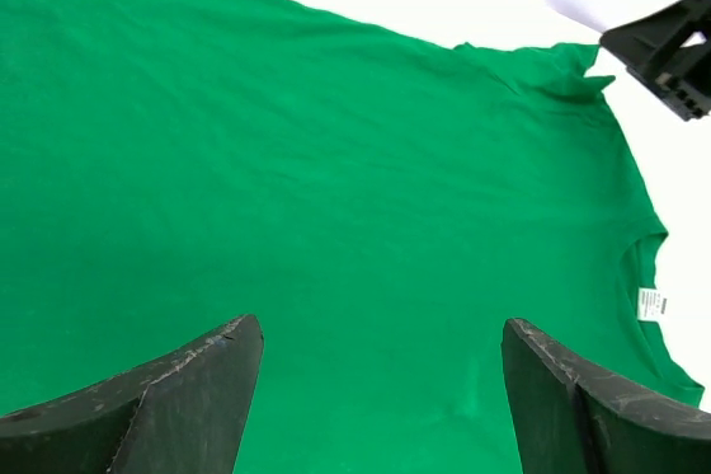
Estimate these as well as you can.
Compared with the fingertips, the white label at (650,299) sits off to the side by 25.0 cm to the right.
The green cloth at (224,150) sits 24.6 cm from the gripper's fingertips.
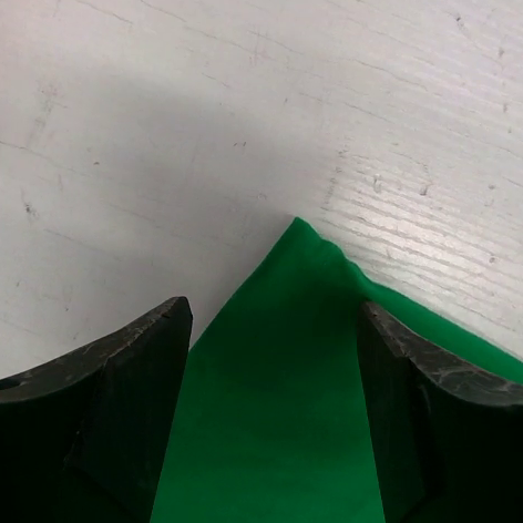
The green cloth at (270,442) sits 5.6 cm from the gripper's fingertips.
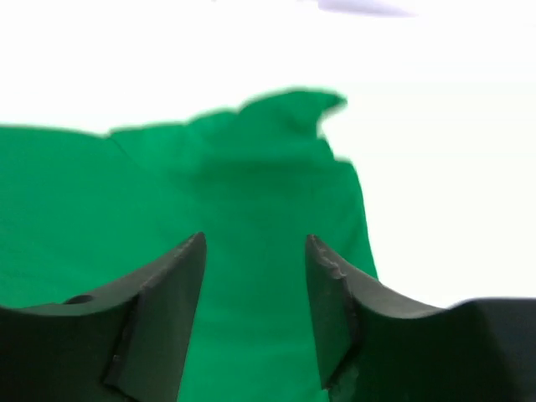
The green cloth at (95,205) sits 17.9 cm from the gripper's fingertips.
